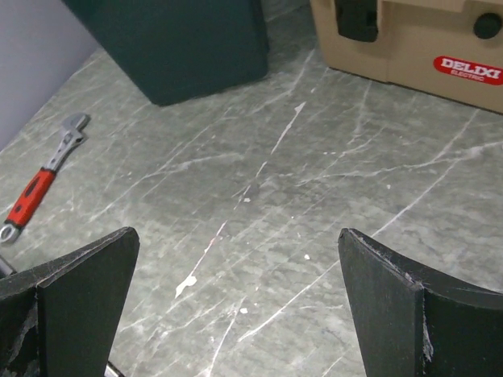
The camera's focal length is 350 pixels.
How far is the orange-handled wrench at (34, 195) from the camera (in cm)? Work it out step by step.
True size: about 24.9 cm
Edge pixels: (8, 241), (84, 113)
Size in the image = sqrt((84 - 8)^2 + (241 - 113)^2) = 149 px
Distance = focal length * true size / size in the image = 350 * 24.9 / 149 = 58.5 cm
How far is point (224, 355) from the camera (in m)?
0.38
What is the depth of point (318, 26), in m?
0.47
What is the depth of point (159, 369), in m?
0.39
